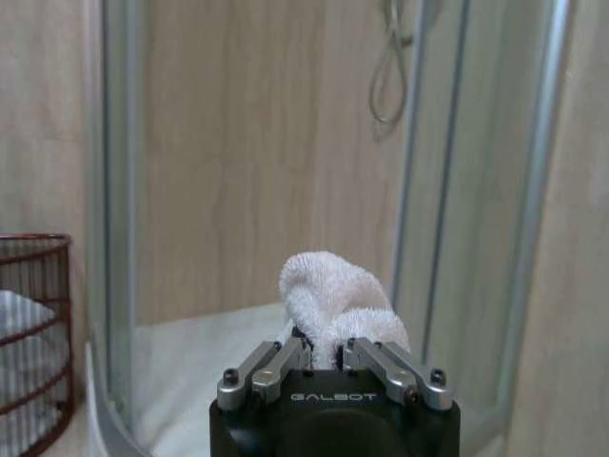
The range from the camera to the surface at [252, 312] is 1315 mm.
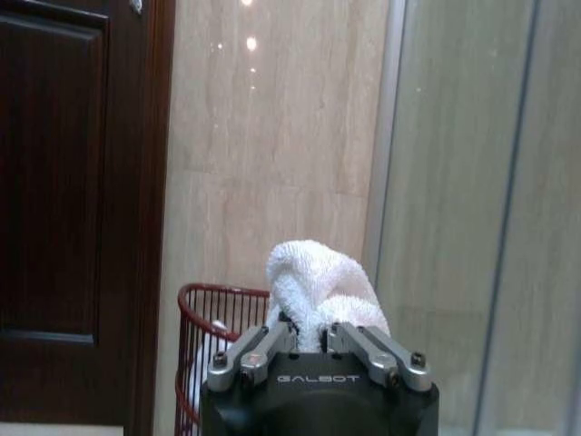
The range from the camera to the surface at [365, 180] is 752 mm.
